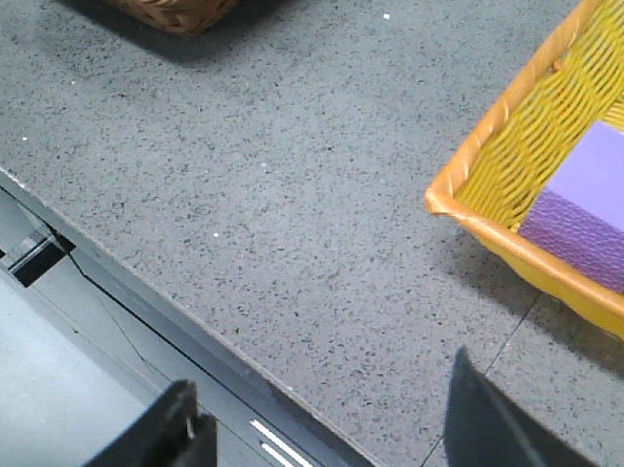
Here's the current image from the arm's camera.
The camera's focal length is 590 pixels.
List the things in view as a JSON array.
["yellow basket with orange rim", "purple block", "grey speckled countertop", "brown woven object", "dark gripper fingers"]
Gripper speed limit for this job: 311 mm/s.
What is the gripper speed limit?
The gripper speed limit is 311 mm/s.
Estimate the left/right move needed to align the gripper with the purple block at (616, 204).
It's 5.5 in right.
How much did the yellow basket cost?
Can't tell from the photo
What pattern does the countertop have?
Fine dark speckles
